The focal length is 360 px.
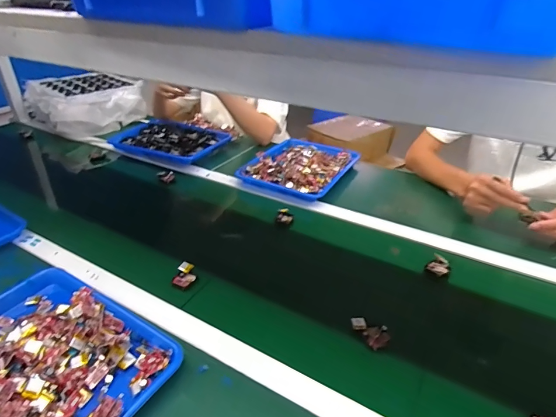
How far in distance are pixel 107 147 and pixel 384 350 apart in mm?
935

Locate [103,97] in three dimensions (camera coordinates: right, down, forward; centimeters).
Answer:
(-58.7, -37.2, 119.2)

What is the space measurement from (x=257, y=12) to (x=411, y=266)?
550mm

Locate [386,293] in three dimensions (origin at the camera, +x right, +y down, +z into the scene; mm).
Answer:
(194, 154, 665)

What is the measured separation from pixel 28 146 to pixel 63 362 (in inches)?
42.90

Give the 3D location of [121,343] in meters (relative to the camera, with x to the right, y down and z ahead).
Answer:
(-0.218, 0.188, 0.485)

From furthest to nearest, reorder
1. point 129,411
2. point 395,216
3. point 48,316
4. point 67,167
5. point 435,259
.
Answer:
point 67,167, point 395,216, point 435,259, point 48,316, point 129,411

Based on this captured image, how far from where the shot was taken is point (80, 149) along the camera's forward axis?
3.757 ft

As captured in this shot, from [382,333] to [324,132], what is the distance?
6.995 feet

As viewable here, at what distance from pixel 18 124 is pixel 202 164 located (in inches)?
31.35

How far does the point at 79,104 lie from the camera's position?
1.145 meters

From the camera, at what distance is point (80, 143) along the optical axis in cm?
114.3

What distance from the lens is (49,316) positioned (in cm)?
50.2

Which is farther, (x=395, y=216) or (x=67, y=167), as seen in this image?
(x=67, y=167)

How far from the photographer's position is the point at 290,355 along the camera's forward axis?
0.552 m

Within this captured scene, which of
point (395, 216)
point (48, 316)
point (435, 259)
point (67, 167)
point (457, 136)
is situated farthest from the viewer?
point (67, 167)

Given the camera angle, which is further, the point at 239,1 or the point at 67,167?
the point at 67,167

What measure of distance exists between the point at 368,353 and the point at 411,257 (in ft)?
0.853

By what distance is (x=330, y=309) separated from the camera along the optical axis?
0.574 metres

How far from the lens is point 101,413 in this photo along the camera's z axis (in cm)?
39.5

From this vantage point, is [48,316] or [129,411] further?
[48,316]

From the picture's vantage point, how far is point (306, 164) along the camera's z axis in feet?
3.213

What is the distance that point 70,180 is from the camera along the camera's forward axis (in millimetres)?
1234
